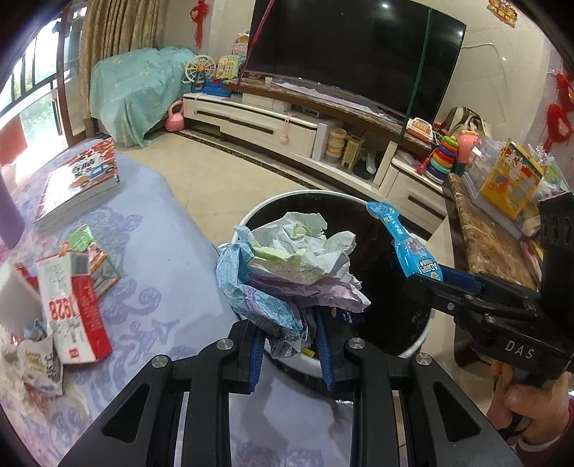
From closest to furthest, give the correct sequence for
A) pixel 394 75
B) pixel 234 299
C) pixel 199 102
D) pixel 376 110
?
pixel 234 299 → pixel 394 75 → pixel 376 110 → pixel 199 102

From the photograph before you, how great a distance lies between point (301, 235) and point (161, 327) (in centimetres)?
13.8

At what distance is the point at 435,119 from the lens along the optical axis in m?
0.92

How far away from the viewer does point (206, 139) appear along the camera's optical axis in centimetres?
133.1

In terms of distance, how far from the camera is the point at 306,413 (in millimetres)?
129

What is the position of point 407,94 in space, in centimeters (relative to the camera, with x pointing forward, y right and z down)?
(80.6, 58.5, -73.4)

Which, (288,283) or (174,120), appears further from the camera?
(174,120)

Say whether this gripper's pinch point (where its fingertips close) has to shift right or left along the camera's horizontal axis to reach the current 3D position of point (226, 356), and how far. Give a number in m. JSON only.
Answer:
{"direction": "left", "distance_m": 0.022}

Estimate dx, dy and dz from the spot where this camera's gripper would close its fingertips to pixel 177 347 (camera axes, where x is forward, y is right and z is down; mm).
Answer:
(12, -85, 45)

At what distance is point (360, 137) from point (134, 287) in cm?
116.3

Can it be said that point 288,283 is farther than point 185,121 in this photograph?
No

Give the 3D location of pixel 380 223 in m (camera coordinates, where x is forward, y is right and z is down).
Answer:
(0.245, 0.107, -0.024)

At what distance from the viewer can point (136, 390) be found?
0.05 meters

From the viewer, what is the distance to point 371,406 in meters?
0.05

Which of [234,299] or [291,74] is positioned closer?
[234,299]

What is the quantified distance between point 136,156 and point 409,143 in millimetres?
1606

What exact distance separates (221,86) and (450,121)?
4.668ft

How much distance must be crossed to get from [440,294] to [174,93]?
71.02 inches

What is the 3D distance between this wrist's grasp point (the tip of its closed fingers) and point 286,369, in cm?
6.5

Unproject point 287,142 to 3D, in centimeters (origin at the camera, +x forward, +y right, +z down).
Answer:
(109.7, -0.5, -53.4)

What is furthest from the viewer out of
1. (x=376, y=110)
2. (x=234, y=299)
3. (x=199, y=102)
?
(x=199, y=102)

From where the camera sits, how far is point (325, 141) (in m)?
1.03

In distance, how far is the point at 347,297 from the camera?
9.5cm

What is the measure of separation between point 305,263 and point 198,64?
1.75 meters

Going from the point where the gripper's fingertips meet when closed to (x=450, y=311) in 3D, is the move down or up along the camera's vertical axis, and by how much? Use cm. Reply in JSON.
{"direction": "down", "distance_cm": 2.4}

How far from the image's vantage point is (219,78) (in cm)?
115.8

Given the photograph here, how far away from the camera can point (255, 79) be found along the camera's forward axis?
1.09m
